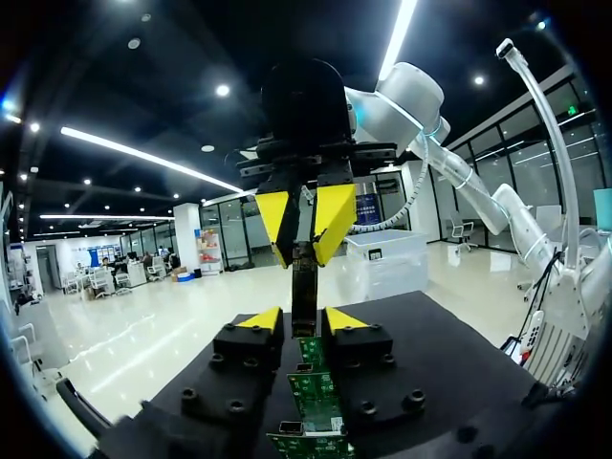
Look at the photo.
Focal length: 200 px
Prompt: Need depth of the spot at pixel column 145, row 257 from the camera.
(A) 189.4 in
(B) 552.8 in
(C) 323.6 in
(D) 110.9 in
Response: (A)

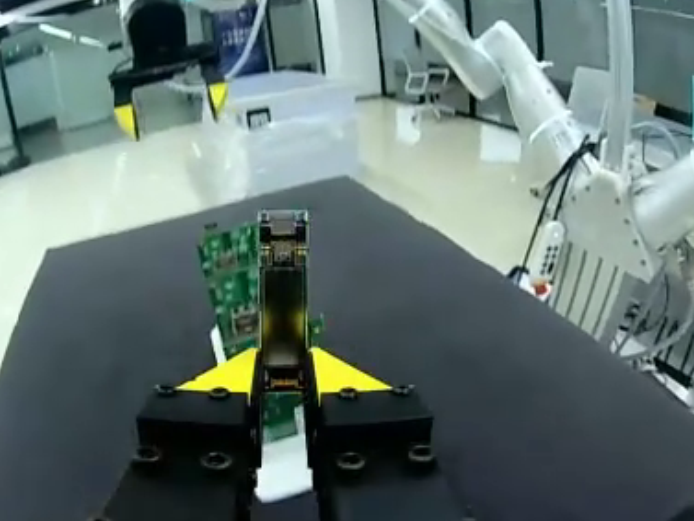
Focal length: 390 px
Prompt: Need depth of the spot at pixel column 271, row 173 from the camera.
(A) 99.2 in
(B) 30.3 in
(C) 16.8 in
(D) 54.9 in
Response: (A)

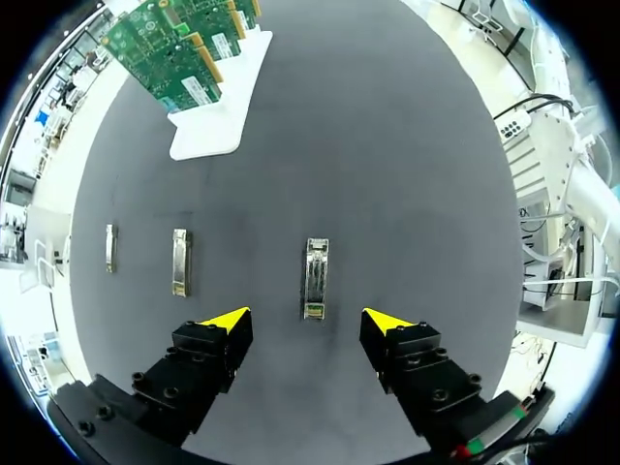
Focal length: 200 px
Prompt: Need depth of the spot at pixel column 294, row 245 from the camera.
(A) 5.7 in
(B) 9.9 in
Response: (A)

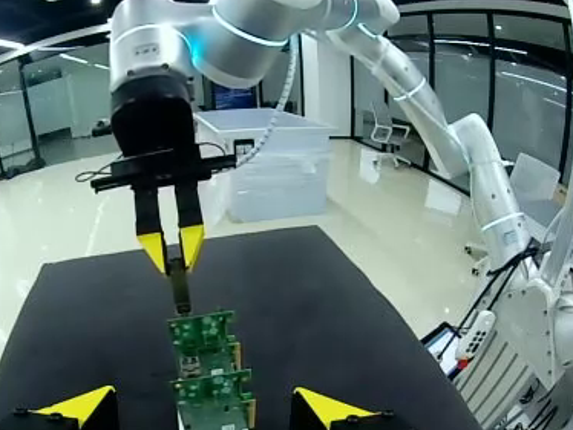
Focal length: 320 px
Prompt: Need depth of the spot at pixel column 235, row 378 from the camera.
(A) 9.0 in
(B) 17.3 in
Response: (A)

